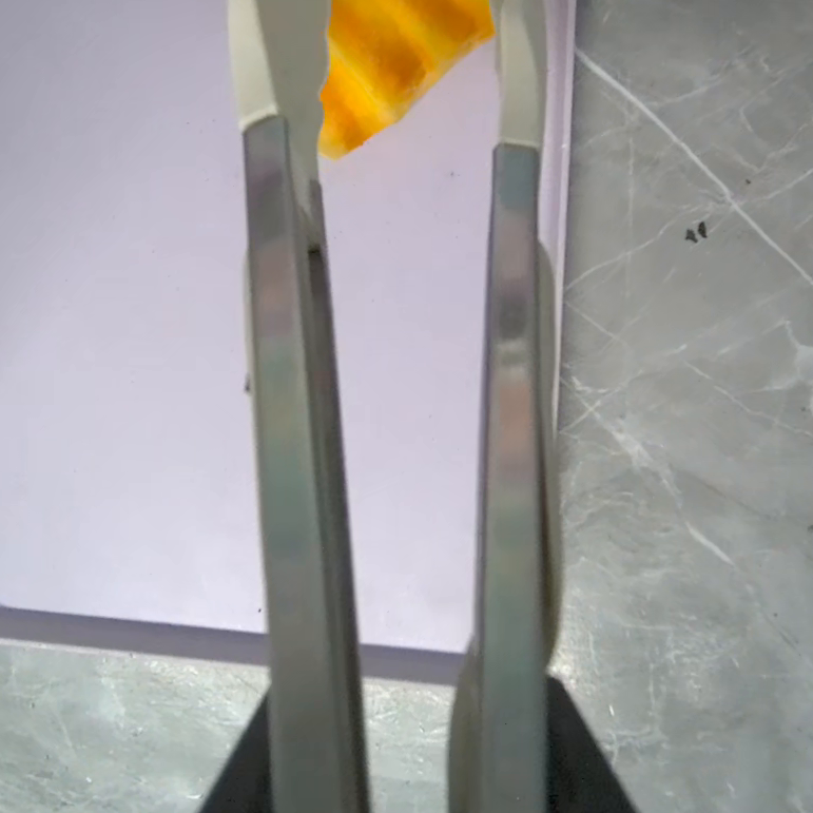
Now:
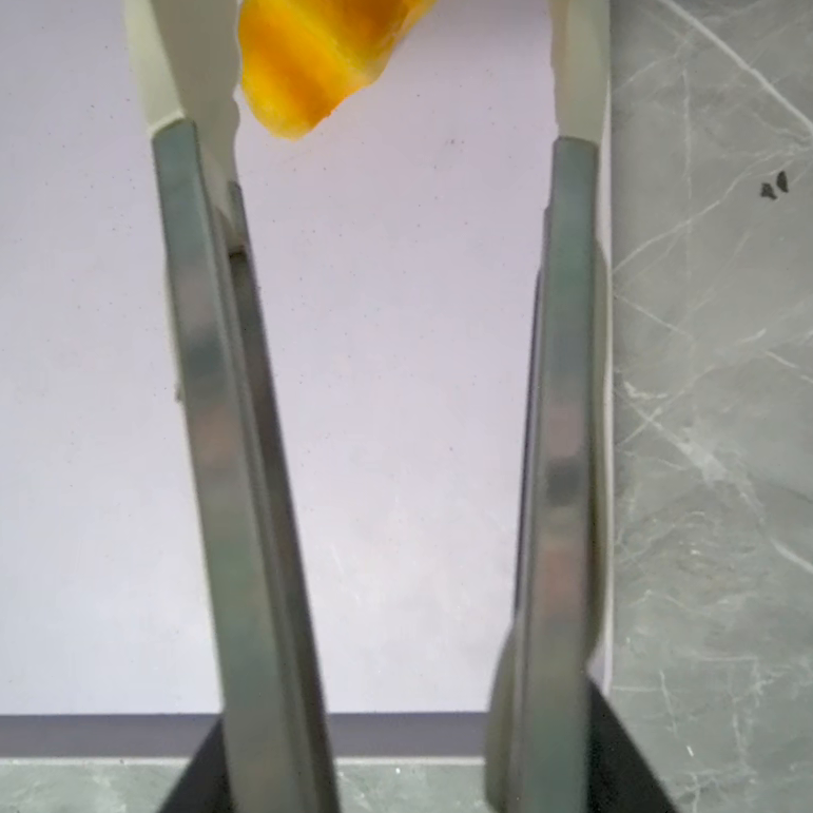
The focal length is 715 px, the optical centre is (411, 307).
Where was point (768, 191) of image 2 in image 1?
[691, 236]
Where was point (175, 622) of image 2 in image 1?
[190, 542]
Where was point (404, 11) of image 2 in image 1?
[422, 73]
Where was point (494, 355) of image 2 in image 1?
[470, 343]
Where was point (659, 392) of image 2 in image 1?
[600, 388]
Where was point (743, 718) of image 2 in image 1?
[658, 684]
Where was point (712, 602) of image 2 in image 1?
[635, 573]
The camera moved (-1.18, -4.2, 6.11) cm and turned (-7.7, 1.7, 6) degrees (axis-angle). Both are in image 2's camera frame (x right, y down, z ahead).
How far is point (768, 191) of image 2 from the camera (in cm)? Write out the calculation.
In image 1: (691, 236)
Lens distortion: small
Without the rotation = (691, 236) rotated by (7.7, -1.7, -6) degrees = (659, 110)
Disparity in x = 659 - 768 = -109 px
Pixels from centre = 659 - 411 = 248 px
Depth = (focal length * move right - pixels from centre * move ahead) / disparity = (715 * (-1.18) - 248 * 6.11) / (-109) = (-843.7 - 1515.28) / (-109) = -2358.98 / (-109) = 21.6 cm
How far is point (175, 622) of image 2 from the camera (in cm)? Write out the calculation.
In image 1: (190, 542)
Lens distortion: small, but non-square pixels can throw off triangulation
Depth ~ 25.3 cm
